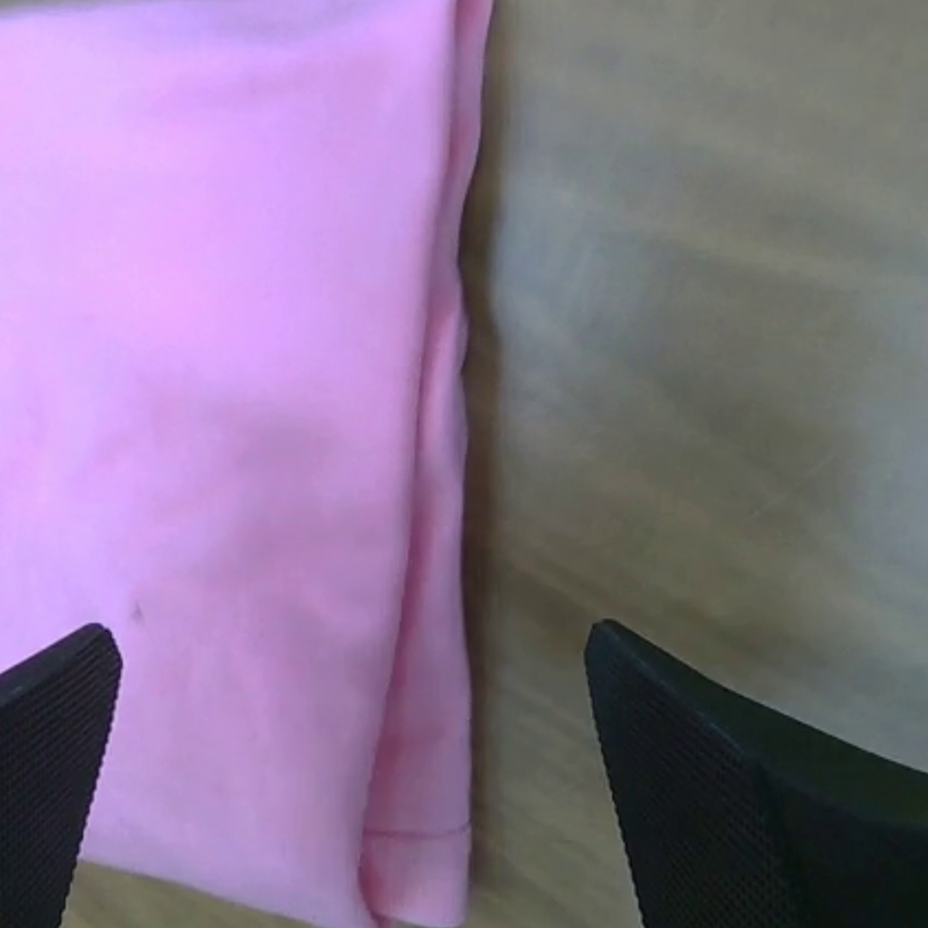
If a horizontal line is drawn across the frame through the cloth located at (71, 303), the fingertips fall below it.
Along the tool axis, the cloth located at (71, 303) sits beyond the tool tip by 9.4 cm.
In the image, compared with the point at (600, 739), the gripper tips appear higher.
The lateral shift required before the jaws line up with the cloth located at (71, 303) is 6.8 cm left.
